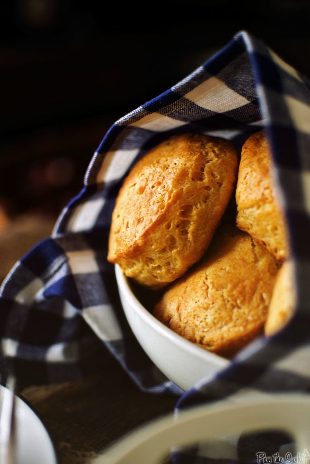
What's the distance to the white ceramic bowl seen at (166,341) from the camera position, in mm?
244 millimeters

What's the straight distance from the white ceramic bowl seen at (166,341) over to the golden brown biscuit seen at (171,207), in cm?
5.3 centimeters

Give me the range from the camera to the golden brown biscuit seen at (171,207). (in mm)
254 millimeters

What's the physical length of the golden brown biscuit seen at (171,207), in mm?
66 millimeters

